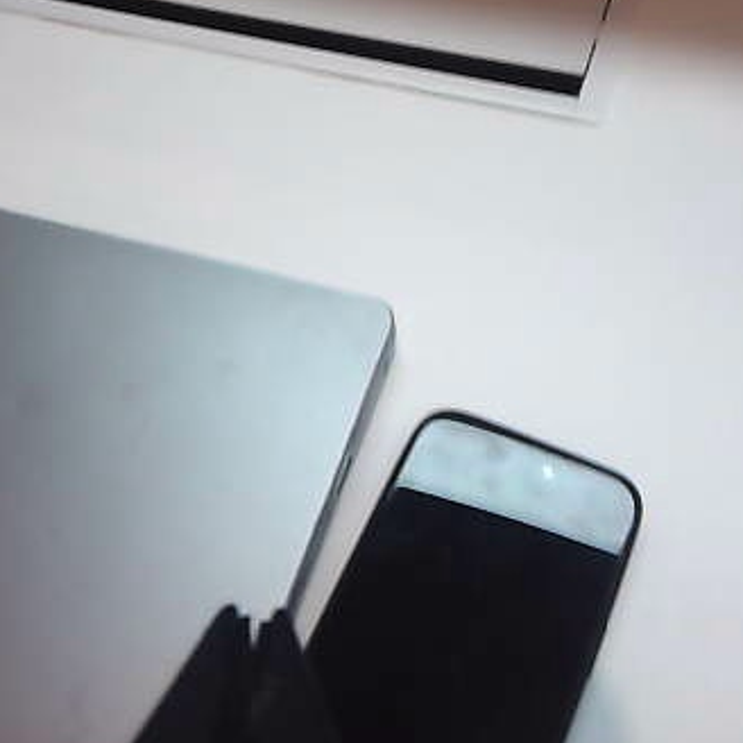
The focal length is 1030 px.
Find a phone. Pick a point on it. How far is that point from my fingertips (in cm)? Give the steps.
Where the fingertips would meet: at (258, 653), depth ≈ 9.6 cm
Phone: at (490, 608), depth ≈ 32.2 cm
Ahead = object depth − fingertip depth = 32.2 − 9.6 = 22.6 cm
Right of the fingertips ≈ 5.1 cm
Down from the fingertips ≈ 7.4 cm
Straight-line distance = √(ahead² + right² + down²) = √(22.6² + 5.1² + 7.4²) = 24.3 cm
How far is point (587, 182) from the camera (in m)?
0.43
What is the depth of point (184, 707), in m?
0.08
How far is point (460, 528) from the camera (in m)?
0.34
